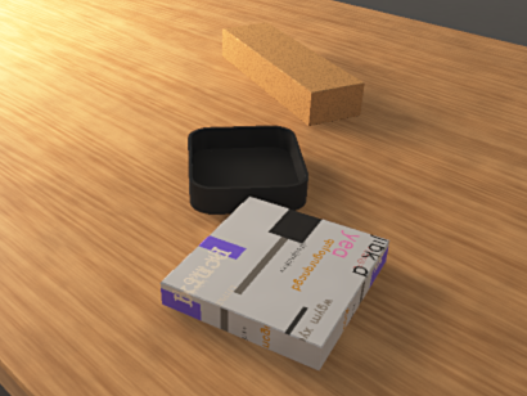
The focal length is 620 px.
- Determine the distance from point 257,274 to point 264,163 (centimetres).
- Roughly 19.2 centimetres.
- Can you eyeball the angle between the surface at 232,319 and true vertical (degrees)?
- Roughly 1 deg.
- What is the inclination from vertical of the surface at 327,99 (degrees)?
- Roughly 0 deg.
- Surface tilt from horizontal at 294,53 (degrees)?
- Roughly 0 deg.
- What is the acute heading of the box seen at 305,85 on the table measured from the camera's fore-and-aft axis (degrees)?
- Roughly 28 deg.
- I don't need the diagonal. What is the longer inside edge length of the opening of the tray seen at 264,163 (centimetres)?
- Roughly 11.2 centimetres.
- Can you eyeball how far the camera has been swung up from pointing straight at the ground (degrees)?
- Roughly 57 deg.
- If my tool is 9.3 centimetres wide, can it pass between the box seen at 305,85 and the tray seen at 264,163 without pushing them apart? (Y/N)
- N.
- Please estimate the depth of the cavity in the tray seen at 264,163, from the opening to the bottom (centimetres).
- Roughly 2.3 centimetres.
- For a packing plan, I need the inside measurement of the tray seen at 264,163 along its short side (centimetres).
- Roughly 9.9 centimetres.
